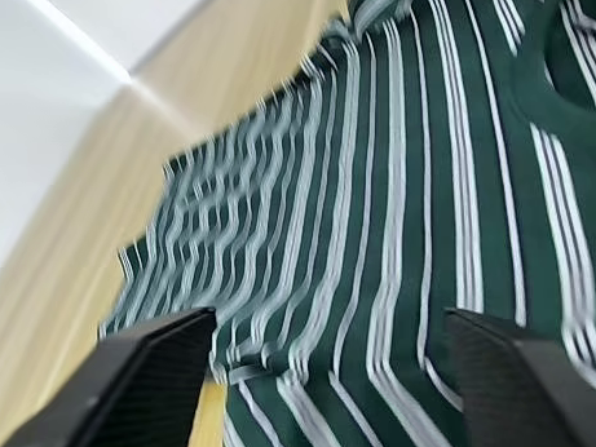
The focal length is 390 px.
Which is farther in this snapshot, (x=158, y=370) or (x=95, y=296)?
(x=95, y=296)

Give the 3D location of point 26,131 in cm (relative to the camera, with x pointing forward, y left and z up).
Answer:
(82.9, 53.0, 17.7)

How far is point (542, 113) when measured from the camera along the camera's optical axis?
0.581ft

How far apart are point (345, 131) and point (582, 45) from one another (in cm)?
13.3

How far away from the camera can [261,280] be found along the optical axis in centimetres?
23.4

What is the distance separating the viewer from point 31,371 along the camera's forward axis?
1.280 feet

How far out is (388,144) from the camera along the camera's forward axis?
0.234 metres

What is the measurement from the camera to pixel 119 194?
1.749 feet

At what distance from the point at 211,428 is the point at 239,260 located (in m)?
0.105

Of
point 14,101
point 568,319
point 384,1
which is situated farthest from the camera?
point 14,101

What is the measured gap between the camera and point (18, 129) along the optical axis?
0.820m

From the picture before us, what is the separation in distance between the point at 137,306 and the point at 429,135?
0.259 meters

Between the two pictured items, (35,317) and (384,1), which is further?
(35,317)

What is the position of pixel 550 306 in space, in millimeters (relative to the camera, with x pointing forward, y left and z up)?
(128, -87, -29)

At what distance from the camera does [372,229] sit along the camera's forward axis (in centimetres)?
20.4

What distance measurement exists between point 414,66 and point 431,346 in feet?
0.610

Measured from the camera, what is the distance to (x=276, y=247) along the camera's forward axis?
0.806 ft

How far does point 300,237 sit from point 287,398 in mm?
99

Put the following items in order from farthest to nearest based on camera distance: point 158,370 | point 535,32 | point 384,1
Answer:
point 384,1 → point 535,32 → point 158,370

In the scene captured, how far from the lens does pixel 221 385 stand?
205 millimetres

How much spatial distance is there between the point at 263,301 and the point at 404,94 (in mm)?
152

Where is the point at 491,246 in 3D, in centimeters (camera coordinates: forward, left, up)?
(15.5, -7.9, -0.9)

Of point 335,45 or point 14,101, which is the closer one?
point 335,45
